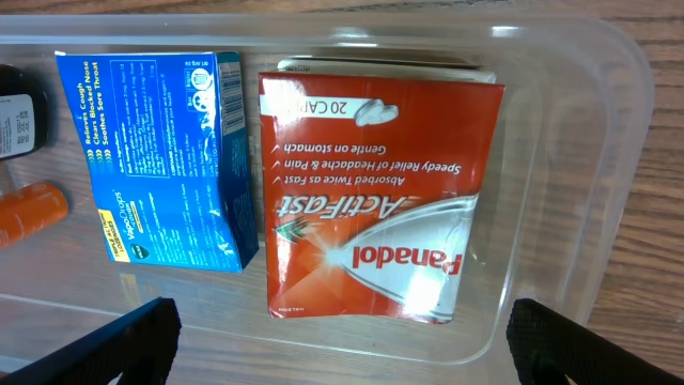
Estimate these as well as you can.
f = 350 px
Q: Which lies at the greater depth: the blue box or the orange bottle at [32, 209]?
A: The orange bottle
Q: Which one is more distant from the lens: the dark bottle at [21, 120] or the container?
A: The dark bottle
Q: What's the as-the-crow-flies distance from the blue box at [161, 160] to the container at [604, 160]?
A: 21.4 cm
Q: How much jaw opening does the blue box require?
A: 8.0 cm
